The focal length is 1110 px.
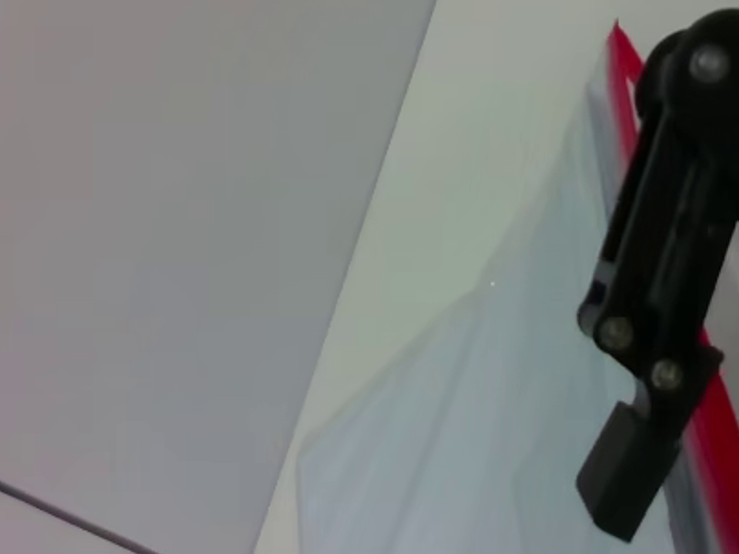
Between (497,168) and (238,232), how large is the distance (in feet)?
0.35

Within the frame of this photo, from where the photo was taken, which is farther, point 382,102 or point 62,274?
point 382,102

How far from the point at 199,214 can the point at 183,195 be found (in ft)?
0.03

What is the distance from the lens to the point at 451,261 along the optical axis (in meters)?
0.42

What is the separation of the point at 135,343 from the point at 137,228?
0.135ft

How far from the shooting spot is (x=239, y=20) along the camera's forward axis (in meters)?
0.45

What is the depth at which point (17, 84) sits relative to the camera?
14.85 inches

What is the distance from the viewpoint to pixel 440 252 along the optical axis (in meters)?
0.43

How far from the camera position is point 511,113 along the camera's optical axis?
439 millimetres

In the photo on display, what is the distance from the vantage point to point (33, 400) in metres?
0.36

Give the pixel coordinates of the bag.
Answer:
(478, 545)

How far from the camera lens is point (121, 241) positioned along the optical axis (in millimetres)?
398

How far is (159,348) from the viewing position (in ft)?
1.33

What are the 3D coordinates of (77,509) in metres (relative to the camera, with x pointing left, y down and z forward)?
(0.095, 0.076, 0.371)

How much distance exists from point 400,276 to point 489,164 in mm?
58

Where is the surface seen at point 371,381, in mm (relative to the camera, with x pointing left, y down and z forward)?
(-1, 41, 429)
